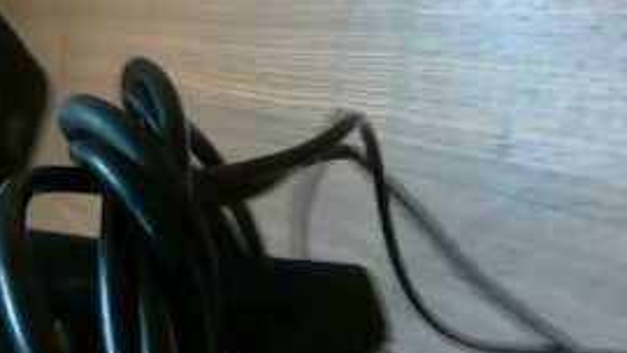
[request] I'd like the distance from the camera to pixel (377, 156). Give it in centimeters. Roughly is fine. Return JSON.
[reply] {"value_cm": 38}
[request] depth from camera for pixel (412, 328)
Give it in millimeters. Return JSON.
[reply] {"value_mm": 359}
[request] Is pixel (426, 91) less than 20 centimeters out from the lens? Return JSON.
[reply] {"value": false}
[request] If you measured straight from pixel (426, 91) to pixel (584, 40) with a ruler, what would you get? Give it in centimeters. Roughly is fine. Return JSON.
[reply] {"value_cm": 8}
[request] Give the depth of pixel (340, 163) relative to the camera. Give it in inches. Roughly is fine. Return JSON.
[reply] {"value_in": 16}
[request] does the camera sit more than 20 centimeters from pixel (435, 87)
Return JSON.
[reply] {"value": true}
